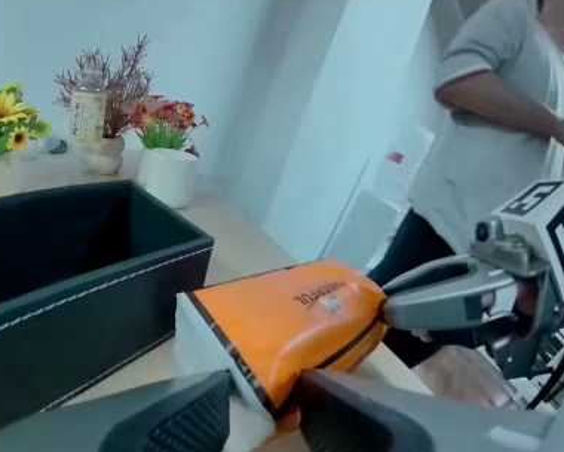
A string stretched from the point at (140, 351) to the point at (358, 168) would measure 119.7 centimeters.
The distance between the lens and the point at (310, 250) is 127.3 centimeters.
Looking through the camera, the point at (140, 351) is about 13.6 centimeters away.
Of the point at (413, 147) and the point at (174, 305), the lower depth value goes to the point at (174, 305).
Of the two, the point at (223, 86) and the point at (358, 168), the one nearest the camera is the point at (223, 86).
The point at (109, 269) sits 9.6 centimeters from the camera.
